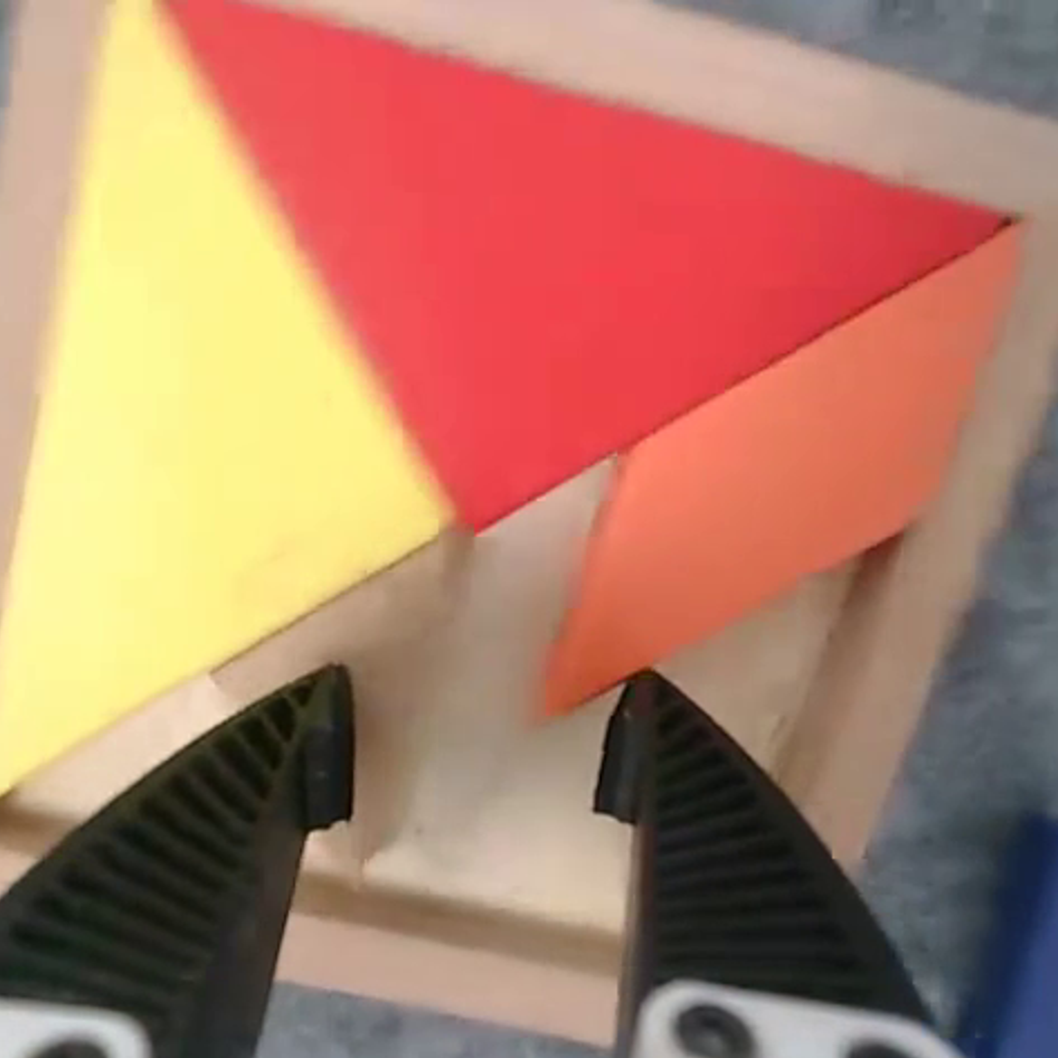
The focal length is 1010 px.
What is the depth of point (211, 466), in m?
0.13
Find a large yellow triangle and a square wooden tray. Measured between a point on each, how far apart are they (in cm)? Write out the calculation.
Large yellow triangle: at (227, 475), depth ~ 13.4 cm
Square wooden tray: at (459, 927), depth ~ 13.9 cm
Difference in the image plane ~ 6.9 cm
Depth difference = 13.9 - 13.4 = 0.5 cm
Straight-line distance = sqrt(difference in the image plane**2 + depth difference**2) = sqrt(6.9**2 + 0.5**2) = 6.9 cm
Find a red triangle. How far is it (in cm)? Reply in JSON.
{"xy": [553, 267], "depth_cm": 12.3}
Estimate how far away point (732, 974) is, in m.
0.08
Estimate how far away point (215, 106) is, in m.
0.12
